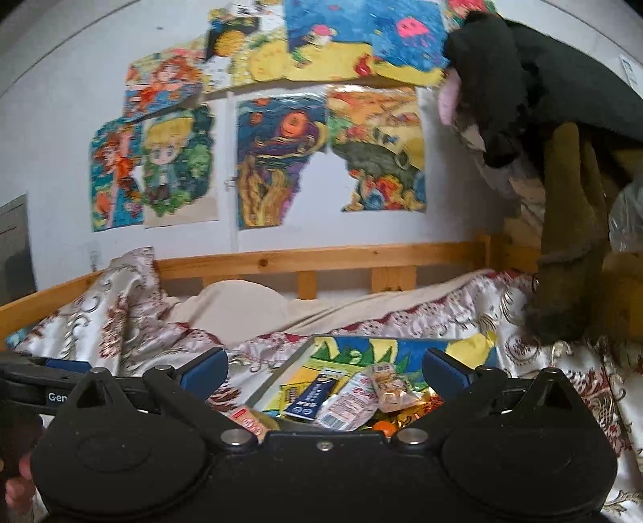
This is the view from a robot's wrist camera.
> At what distance from the camera does the spot at pixel 340,146 appear?
75.0 cm
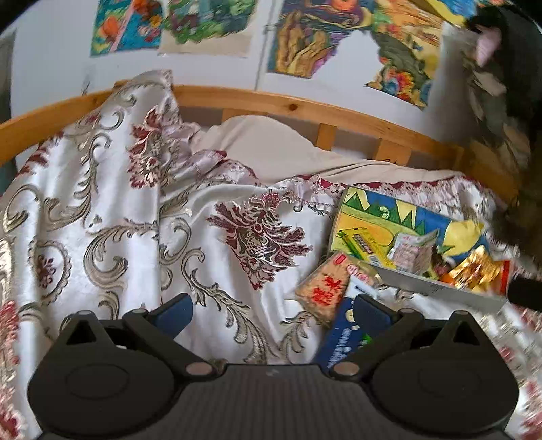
> At what distance from the camera does the spot at pixel 201,111 appear?
57.0 cm
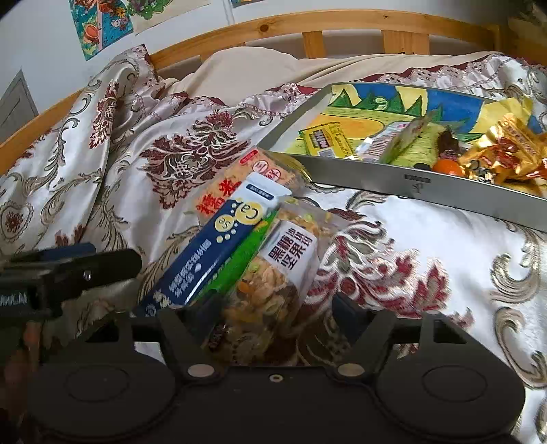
> At what distance from the camera does the spot at pixel 335,148 appear?
27.3 cm
